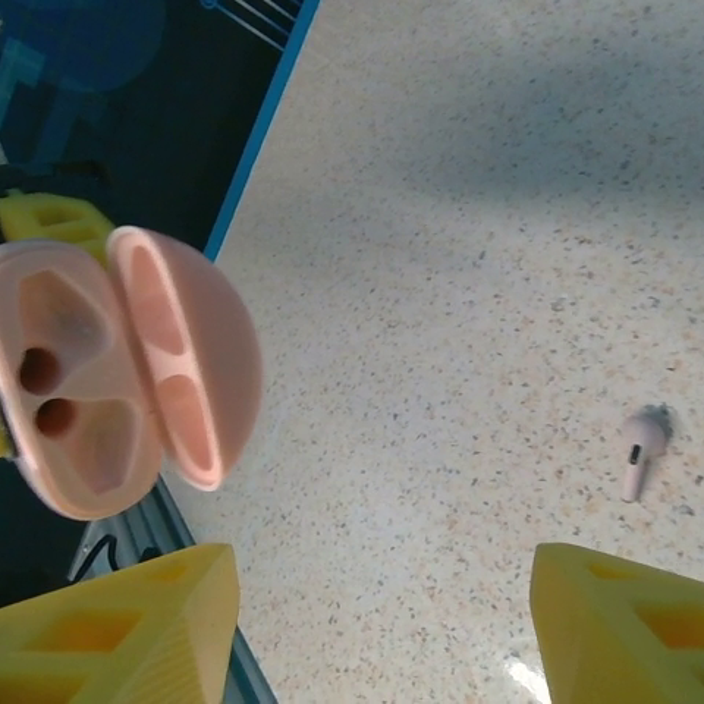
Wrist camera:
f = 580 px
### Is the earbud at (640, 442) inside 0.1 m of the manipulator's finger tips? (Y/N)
N

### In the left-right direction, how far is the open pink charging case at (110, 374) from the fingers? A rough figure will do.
Left 0.05 m

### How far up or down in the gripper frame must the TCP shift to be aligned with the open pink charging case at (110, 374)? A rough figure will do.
Up 0.03 m

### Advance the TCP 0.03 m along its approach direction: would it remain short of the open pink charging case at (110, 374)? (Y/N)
N

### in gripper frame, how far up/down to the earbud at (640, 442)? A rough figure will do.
Down 0.05 m

